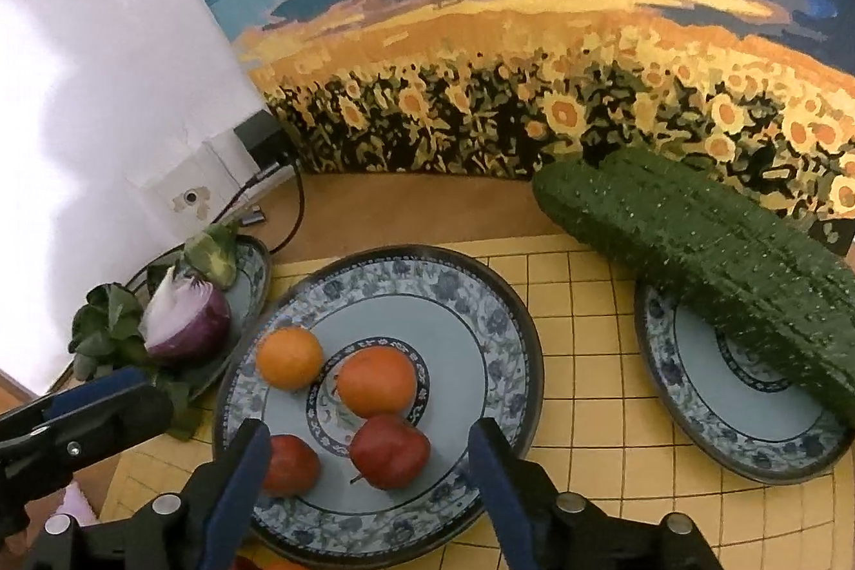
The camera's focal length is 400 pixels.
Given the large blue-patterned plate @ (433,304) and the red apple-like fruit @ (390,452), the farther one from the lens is the large blue-patterned plate.
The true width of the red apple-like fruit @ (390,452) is three centimetres.
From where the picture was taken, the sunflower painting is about eighteen centimetres away.
